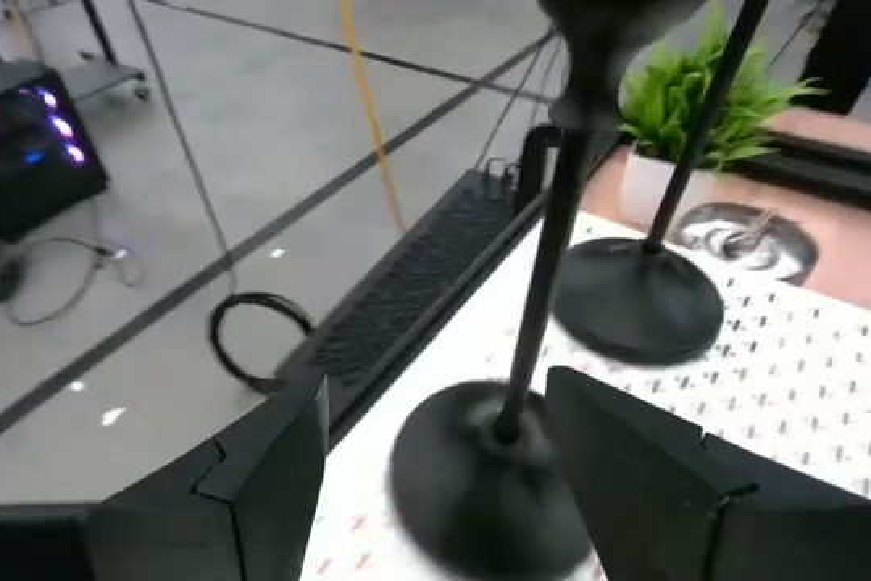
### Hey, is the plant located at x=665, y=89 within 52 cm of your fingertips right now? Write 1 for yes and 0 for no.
1

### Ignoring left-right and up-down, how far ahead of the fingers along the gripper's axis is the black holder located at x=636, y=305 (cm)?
The black holder located at x=636, y=305 is 8.9 cm ahead.

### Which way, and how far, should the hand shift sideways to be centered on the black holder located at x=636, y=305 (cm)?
That's 8.5 cm right.

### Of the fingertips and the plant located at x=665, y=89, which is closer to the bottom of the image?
The fingertips are nearer the bottom of the image than the plant located at x=665, y=89.

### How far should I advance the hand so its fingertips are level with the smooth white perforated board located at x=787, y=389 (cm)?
About 6.7 cm along the axis.

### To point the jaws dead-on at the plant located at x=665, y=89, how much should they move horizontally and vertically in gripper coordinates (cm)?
Shift 20.1 cm right and 6.9 cm up.

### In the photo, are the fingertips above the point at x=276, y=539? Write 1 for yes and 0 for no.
1.

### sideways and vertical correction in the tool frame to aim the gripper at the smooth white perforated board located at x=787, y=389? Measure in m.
You'd move 0.134 m right and 0.039 m down.

